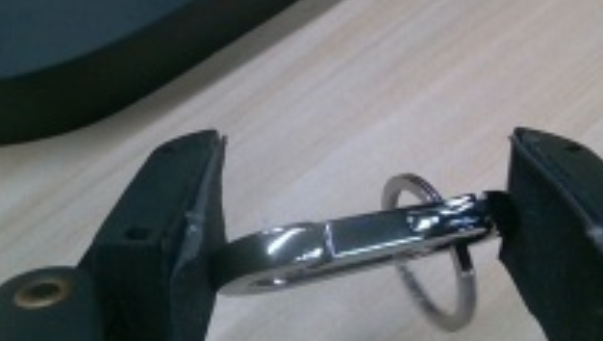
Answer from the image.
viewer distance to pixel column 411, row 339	15 cm
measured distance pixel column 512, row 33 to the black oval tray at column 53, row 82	14 cm
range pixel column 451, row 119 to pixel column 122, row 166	9 cm
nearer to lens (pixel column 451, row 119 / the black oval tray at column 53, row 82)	the black oval tray at column 53, row 82
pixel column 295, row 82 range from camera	18 cm
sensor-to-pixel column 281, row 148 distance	17 cm
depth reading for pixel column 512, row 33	20 cm
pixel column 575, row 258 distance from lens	8 cm
